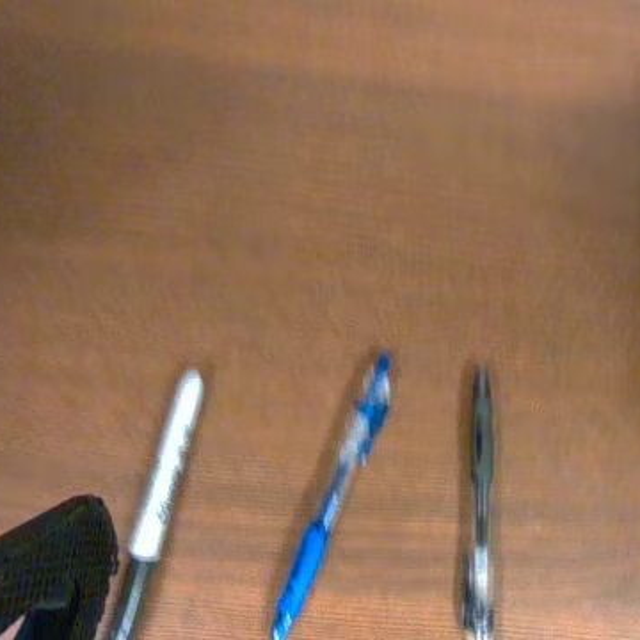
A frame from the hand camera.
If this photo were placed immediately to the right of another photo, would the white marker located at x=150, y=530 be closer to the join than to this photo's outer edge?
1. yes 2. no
1. yes
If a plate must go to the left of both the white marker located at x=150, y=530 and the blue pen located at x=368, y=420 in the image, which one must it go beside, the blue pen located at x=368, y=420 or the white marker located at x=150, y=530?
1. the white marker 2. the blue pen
1. the white marker
